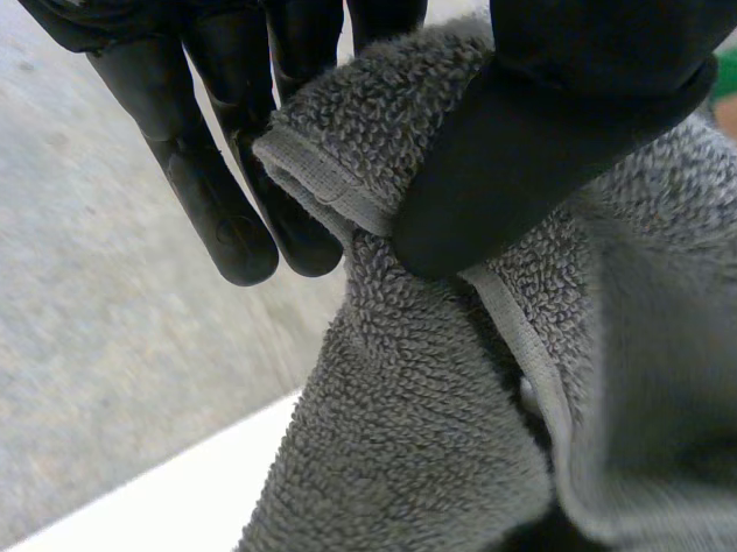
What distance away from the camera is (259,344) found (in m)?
0.626

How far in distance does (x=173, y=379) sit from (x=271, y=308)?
153mm

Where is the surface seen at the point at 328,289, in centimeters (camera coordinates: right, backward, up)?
(-5.9, -67.4, -2.0)

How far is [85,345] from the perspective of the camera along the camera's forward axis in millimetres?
535

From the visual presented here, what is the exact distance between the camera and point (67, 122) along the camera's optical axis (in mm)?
534

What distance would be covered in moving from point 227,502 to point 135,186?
38.5 centimetres

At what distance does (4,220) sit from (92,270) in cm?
10.1

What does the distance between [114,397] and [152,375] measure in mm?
47

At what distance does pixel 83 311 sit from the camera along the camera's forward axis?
1.754ft

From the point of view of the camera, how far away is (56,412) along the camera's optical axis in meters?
0.520

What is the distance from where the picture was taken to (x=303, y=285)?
657 mm

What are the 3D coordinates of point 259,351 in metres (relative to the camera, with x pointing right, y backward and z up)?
(-0.149, -0.626, -0.103)

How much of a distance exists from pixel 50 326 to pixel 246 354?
0.743 ft

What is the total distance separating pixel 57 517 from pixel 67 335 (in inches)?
8.11

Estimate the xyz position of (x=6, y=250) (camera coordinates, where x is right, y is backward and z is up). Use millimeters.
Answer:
(-401, -504, 28)

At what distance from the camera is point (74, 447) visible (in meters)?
0.526

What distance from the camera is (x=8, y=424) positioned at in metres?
0.500

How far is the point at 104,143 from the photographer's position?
0.550 m
